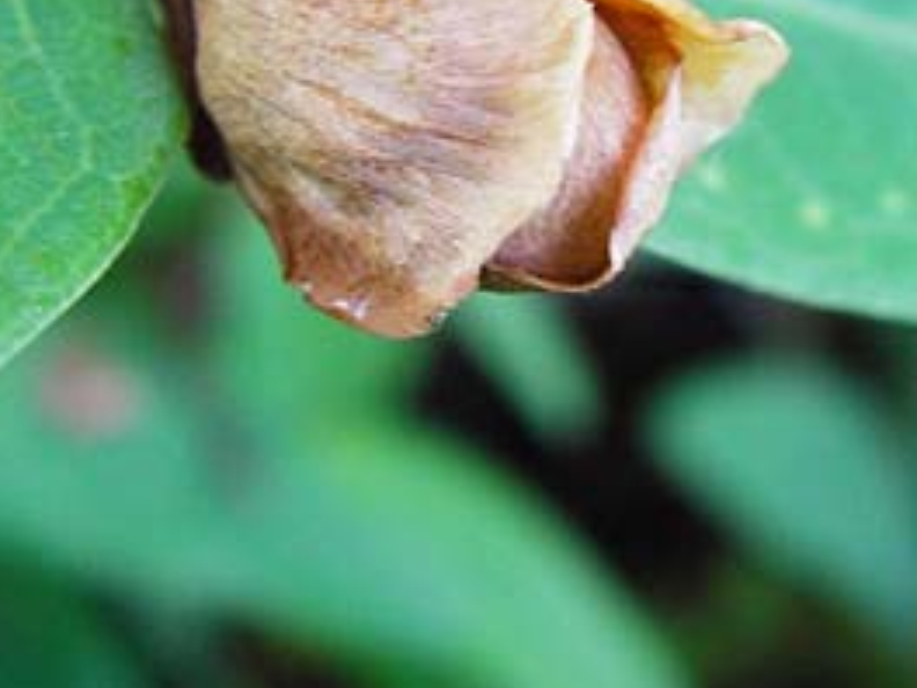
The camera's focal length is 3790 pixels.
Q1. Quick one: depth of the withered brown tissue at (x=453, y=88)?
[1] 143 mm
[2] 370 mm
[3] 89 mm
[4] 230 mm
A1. 1

